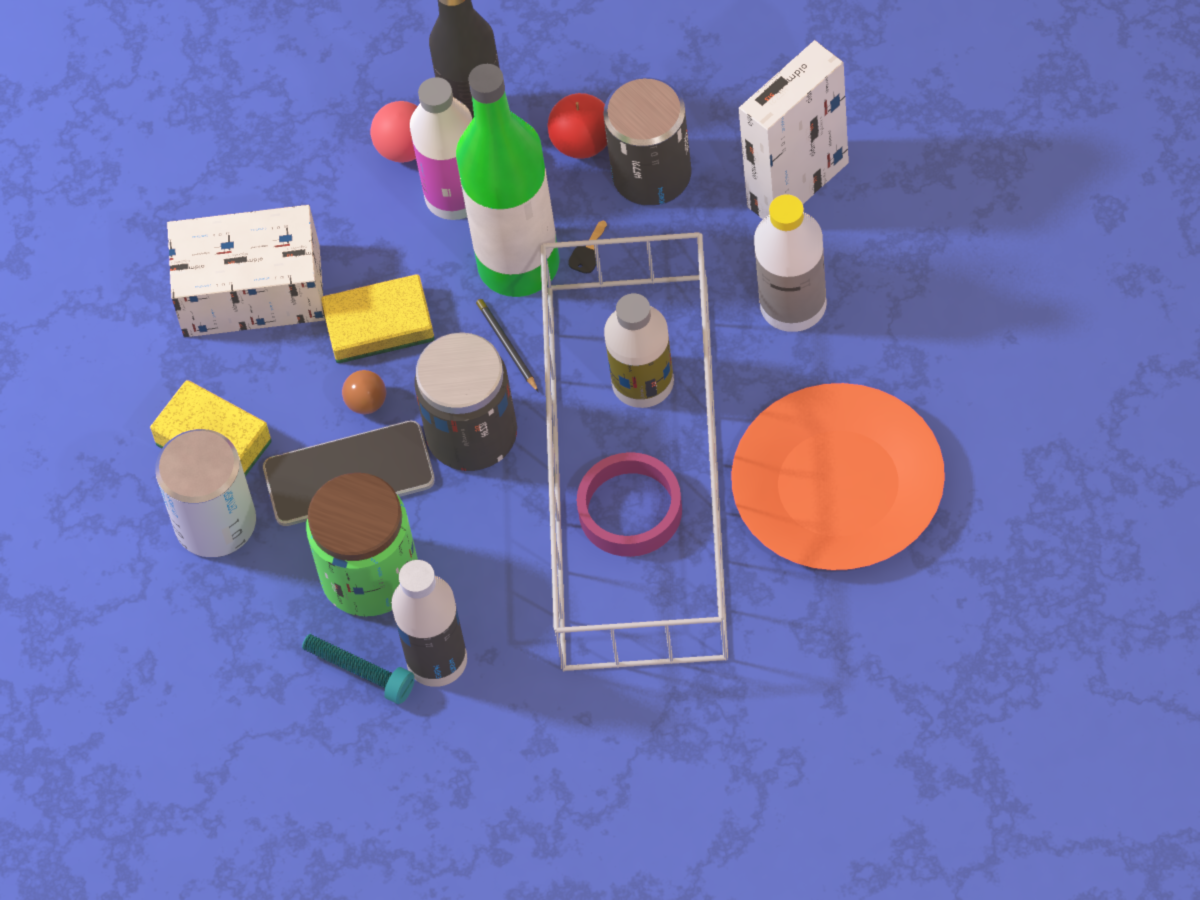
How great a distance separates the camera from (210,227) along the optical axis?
401.3 centimetres

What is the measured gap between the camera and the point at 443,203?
4.06 m

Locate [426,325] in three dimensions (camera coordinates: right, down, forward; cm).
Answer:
(-15.7, -11.3, 399.8)

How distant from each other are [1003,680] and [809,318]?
0.40 metres

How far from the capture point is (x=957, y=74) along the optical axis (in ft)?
13.51

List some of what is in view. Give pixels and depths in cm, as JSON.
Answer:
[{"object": "can", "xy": [647, 141], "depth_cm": 397.8}, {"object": "key", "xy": [586, 253], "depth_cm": 404.9}]

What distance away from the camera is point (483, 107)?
3807 millimetres

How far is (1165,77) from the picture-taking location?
4.10m

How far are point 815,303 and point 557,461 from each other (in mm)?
273

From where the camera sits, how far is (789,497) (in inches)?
153.85

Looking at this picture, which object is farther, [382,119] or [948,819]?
[382,119]

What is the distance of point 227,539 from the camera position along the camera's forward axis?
12.798 feet

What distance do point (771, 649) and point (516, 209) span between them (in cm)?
45.2

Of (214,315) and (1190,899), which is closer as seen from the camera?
(1190,899)

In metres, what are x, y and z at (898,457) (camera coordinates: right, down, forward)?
(0.265, 0.007, 3.917)

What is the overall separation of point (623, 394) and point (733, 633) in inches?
10.01

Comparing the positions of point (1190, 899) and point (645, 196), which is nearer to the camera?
point (1190, 899)

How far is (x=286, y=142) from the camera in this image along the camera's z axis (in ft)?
13.57
